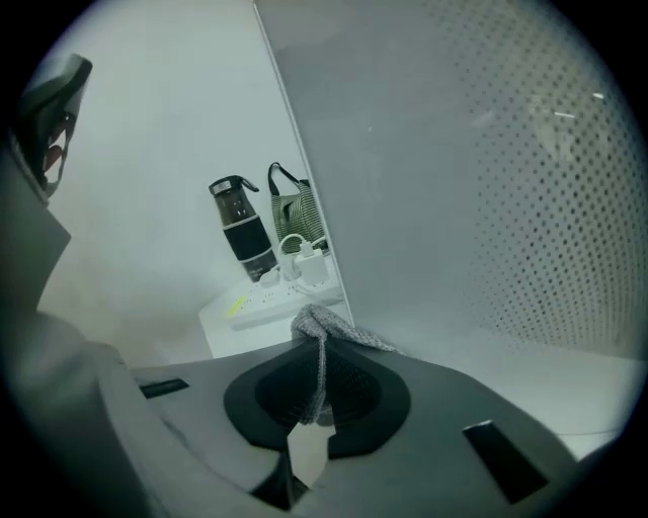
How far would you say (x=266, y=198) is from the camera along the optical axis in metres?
0.539

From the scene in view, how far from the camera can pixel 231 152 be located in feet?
1.370

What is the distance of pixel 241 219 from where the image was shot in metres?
0.374

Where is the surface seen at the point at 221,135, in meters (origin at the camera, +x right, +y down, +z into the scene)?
(-0.350, -0.411, 0.378)

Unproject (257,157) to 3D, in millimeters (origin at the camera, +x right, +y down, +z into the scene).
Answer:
(-250, -370, 488)

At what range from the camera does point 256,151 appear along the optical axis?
0.480 meters

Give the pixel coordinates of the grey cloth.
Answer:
(330,330)

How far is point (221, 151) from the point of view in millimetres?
393

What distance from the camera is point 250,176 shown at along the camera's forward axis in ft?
1.580

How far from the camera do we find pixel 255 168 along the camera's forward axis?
0.490 m

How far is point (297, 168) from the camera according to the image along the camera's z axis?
618 millimetres
